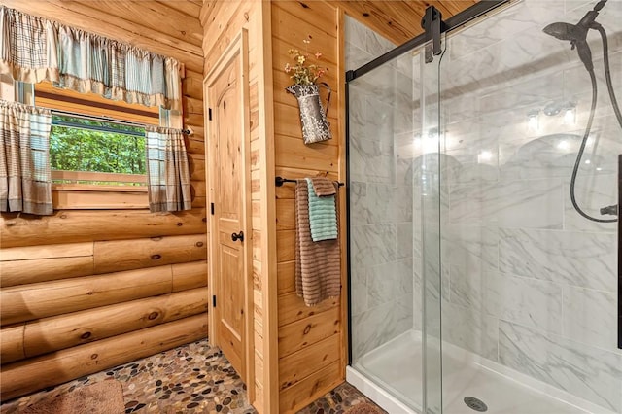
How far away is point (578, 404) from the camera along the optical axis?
1431 mm

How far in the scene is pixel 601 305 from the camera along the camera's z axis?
1378 millimetres

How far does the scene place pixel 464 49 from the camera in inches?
72.7

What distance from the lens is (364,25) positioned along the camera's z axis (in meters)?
1.84

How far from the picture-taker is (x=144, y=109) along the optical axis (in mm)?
1995

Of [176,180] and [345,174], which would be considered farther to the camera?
[176,180]

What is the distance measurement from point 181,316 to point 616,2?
10.7 feet

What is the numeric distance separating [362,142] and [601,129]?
1232 mm

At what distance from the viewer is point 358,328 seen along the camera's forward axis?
179 cm

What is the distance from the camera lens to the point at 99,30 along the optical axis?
1.79 metres

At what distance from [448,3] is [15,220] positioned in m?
3.32

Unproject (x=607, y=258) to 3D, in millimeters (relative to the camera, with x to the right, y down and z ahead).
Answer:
(1526, 262, 1359)

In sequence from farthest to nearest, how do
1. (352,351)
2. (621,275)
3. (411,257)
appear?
(411,257)
(352,351)
(621,275)

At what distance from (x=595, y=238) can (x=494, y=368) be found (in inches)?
39.4

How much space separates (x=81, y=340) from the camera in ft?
5.70

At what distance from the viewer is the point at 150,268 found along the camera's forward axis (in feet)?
6.58

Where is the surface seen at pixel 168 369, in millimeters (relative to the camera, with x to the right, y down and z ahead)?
(-983, 1124, 1826)

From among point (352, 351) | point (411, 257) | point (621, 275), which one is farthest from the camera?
point (411, 257)

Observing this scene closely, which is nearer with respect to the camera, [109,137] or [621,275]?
[621,275]

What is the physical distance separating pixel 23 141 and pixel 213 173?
1.06 meters

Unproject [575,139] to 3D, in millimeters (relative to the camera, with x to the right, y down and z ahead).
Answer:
(1440, -367, 1438)

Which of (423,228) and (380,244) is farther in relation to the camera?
(380,244)

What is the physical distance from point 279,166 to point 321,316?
918 millimetres
